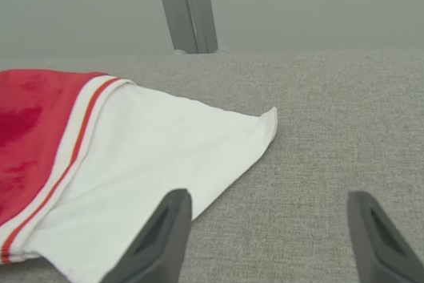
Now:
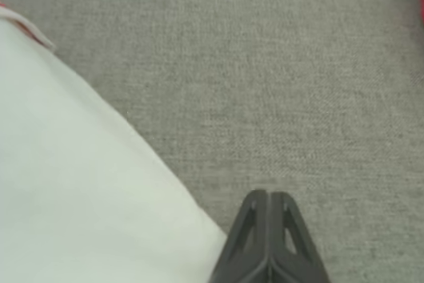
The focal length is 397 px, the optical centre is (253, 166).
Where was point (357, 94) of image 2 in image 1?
out of view
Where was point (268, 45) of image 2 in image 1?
out of view
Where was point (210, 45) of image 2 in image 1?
out of view
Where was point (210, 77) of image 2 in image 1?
out of view
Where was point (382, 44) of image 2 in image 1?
out of view
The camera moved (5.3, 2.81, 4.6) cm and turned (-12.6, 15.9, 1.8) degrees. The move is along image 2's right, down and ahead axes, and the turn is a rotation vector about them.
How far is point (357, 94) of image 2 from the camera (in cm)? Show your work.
Match in image 1: out of view, so can't triangulate
Estimated depth ≈ 13.8 cm
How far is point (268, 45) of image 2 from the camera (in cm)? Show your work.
Match in image 1: out of view, so can't triangulate
Estimated depth ≈ 14.7 cm
